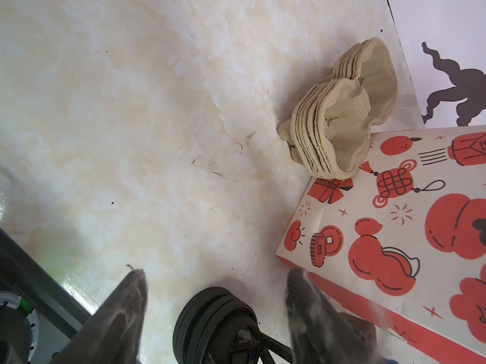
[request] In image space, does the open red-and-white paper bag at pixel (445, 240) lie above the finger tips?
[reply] Yes.
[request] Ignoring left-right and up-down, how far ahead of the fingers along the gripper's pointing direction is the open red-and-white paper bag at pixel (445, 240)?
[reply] Roughly 9.1cm.
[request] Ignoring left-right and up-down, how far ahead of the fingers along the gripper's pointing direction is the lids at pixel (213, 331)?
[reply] Roughly 8.0cm.
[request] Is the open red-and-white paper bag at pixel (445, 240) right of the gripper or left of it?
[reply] Right.
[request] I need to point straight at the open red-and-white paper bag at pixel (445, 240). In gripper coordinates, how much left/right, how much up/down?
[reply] Right 20.4cm and down 7.6cm.
